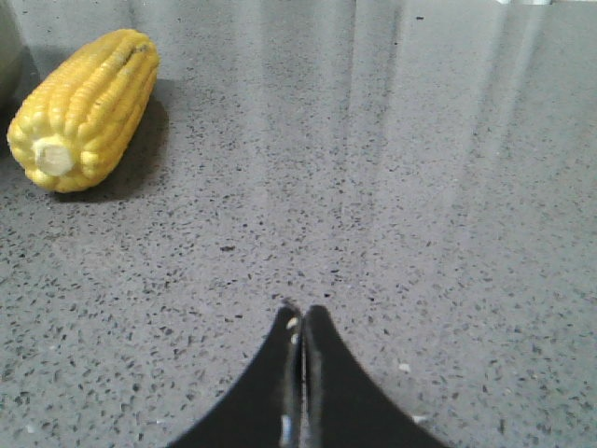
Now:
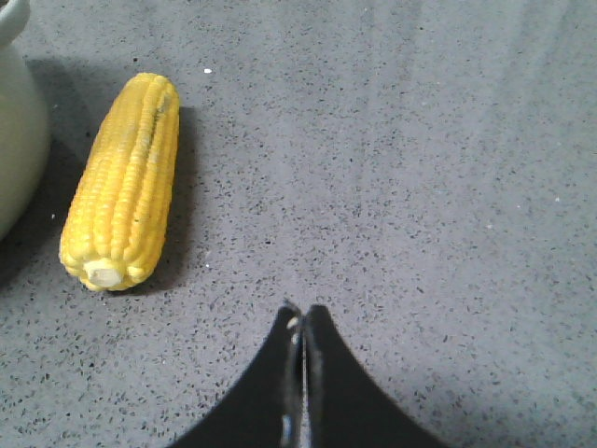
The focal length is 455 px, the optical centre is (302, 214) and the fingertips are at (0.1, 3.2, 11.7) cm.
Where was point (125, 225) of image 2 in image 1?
[85, 103]
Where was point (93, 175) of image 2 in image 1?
[59, 71]
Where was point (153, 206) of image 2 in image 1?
[118, 105]
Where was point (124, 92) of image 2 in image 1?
[104, 35]
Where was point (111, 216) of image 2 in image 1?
[71, 93]
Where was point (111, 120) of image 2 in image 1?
[86, 46]
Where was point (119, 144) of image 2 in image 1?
[92, 55]
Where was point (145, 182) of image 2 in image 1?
[112, 84]
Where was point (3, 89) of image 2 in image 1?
out of view
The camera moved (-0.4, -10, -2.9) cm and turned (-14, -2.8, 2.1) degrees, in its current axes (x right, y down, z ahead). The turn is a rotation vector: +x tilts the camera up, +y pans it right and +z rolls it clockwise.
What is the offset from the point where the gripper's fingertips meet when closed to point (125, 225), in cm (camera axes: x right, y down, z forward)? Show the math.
In image 1: (85, 103)
Lens distortion: small
With the camera's turn undone = (85, 103) rotated by (14, 2.8, -2.1) degrees = (87, -12)
Shift in y = -12 − 225 = -237 px
Pixels from centre = -12 − 214 = -226 px
Depth = (focal length × move down − pixels from centre × move ahead) ÷ shift = (455 × (-10) − (-226) × (-2.9)) ÷ (-237) = (-4550 − 655.4) ÷ (-237) = -5205.4 ÷ (-237) = 22.0 cm
Right of the camera = (x − centre x) × depth ÷ focal length = (125 − 302) × 22.0 ÷ 455 = -8.6 cm
Down from the camera = (y − centre y) × depth ÷ focal length = (225 − 214) × 22.0 ÷ 455 = 0.5 cm
From the fingertips = (right, down, depth) − fingertips = (-8.6, 0.5, 22.0) − (0.1, 3.2, 11.7) = (-8.7, -2.7, 10.3) cm
Between the fingers? no
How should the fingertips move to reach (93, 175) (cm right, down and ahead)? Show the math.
In image 1: (59, 71)
Lens distortion: small
With the camera's turn undone = (59, 71) rotated by (14, 2.8, -2.1) degrees = (54, -48)
Shift in y = -48 − 175 = -223 px
Pixels from centre = -48 − 214 = -262 px
Depth = (focal length × move down − pixels from centre × move ahead) ÷ shift = (455 × (-10) − (-262) × (-2.9)) ÷ (-223) = (-4550 − 759.8) ÷ (-223) = -5309.8 ÷ (-223) = 23.8 cm
Right of the camera = (x − centre x) × depth ÷ focal length = (93 − 302) × 23.8 ÷ 455 = -10.9 cm
Down from the camera = (y − centre y) × depth ÷ focal length = (175 − 214) × 23.8 ÷ 455 = -2.0 cm
From the fingertips = (right, down, depth) − fingertips = (-10.9, -2.0, 23.8) − (0.1, 3.2, 11.7) = (-11.0, -5.2, 12.1) cm
Between the fingers? no
